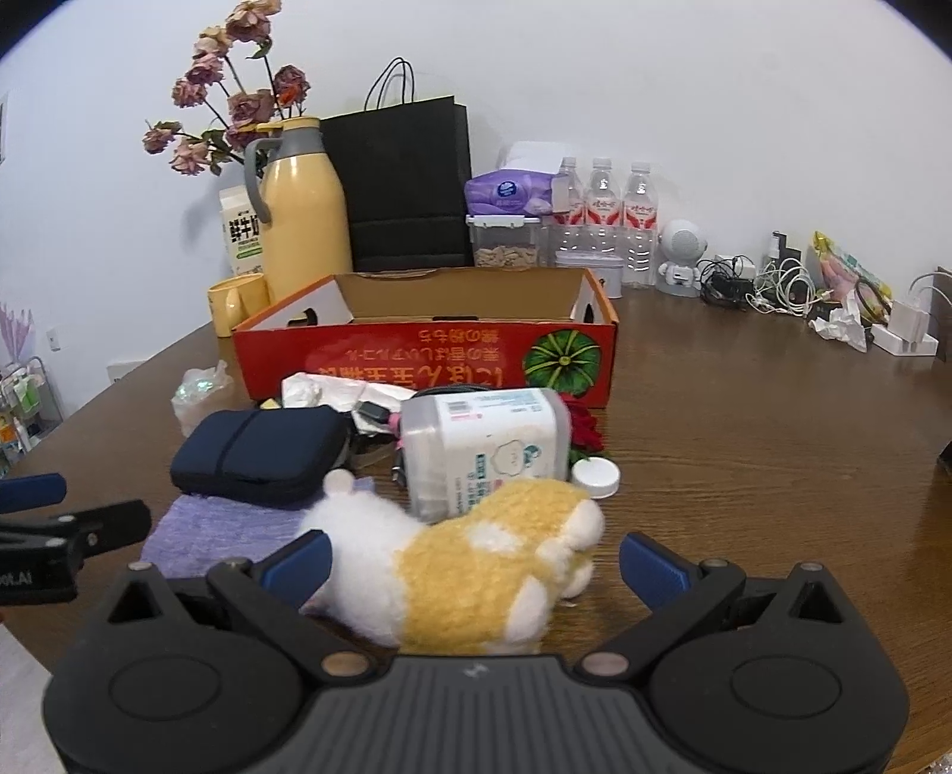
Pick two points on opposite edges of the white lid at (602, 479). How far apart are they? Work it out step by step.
Actual span ≈ 3.1 cm
Edges: (578, 460), (617, 491)
Span in pixels = √((617 - 578)² + (491 - 460)²) = 50 px
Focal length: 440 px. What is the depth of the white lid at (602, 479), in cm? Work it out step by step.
Distance from the camera = focal length × actual span / span in pixels = 440 × 3.1 / 50 = 27.3 cm
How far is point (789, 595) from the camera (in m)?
0.07
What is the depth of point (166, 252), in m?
0.85
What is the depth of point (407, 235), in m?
0.67
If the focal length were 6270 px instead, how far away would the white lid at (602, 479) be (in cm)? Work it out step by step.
Distance from the camera = focal length × actual span / span in pixels = 6270 × 3.1 / 50 = 388.7 cm
